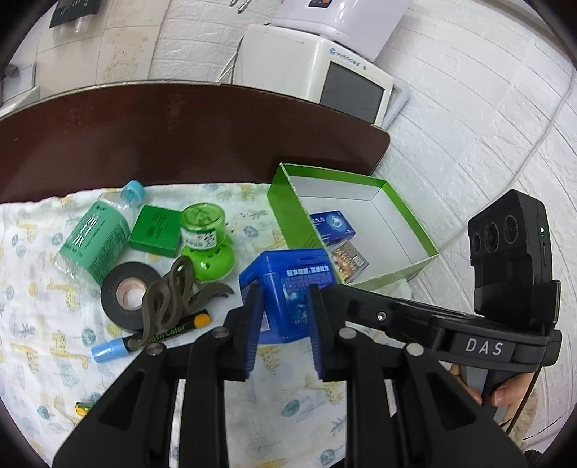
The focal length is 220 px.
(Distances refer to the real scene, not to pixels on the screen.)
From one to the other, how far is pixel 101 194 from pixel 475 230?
40.1 centimetres

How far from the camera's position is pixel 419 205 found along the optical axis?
40.1 cm

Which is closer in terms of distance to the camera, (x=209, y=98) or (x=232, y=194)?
(x=209, y=98)

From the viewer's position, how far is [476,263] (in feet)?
0.400

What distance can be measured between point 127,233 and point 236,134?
0.182 metres

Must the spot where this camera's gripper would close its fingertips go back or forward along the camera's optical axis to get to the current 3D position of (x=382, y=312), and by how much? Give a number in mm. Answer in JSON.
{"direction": "back", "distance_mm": 29}

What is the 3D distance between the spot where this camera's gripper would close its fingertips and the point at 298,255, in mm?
24

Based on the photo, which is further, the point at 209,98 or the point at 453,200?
the point at 453,200

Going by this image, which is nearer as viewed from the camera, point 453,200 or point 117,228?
point 117,228

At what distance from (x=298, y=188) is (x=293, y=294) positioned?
0.919ft

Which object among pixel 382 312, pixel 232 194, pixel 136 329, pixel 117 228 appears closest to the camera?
pixel 382 312

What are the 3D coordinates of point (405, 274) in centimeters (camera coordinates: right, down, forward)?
(20.2, 6.7, 34.3)

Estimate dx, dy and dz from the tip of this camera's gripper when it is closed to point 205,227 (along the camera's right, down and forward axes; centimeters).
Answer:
(-7.3, -4.2, 5.3)

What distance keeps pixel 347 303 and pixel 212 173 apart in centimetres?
26.3

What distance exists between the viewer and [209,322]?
19.8 centimetres

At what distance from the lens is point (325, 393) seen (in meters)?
0.197

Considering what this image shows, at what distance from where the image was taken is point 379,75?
32.5 cm

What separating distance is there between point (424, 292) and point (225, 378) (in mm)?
473

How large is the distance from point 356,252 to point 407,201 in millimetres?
199

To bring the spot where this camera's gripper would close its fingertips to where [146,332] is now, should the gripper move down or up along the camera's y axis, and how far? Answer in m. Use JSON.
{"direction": "down", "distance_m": 0.042}

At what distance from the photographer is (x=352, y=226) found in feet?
1.334

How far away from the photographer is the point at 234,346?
0.073m

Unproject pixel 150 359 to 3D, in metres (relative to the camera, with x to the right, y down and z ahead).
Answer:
(-0.049, 0.044, 0.058)

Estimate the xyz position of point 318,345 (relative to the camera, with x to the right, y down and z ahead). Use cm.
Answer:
(1.1, 4.2, 7.6)

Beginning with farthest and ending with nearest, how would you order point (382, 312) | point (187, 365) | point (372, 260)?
point (372, 260), point (382, 312), point (187, 365)

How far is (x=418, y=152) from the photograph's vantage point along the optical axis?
37.9 centimetres

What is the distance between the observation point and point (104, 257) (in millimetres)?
161
